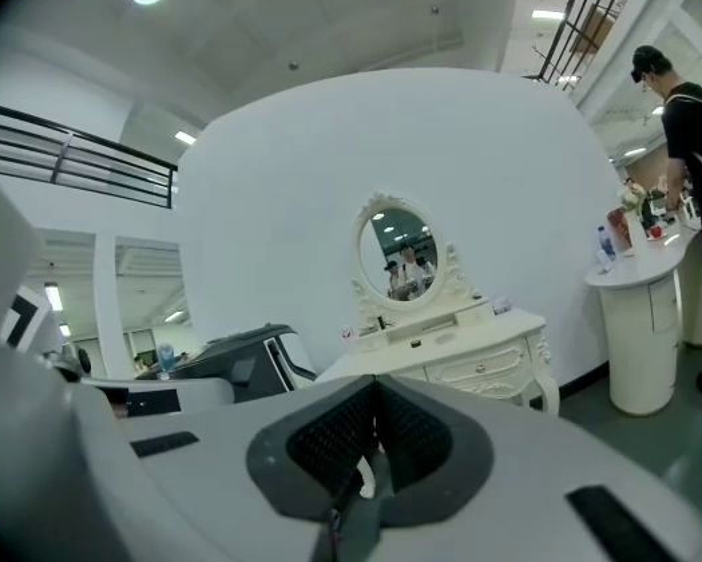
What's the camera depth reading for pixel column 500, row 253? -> about 36.9 in
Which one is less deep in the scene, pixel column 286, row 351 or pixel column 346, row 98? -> pixel column 286, row 351
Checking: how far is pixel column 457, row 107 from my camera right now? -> about 39.4 in
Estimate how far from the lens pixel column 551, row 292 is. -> about 32.5 in
